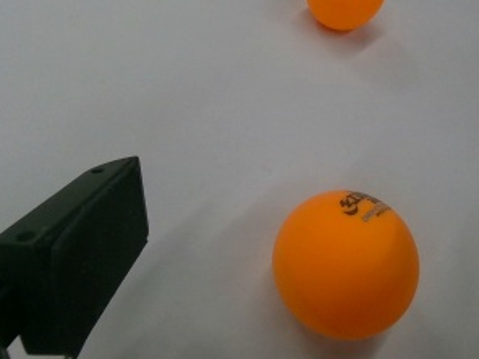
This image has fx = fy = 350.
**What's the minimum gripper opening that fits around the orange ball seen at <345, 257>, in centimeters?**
4 centimeters

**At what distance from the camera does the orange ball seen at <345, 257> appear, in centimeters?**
8 centimeters

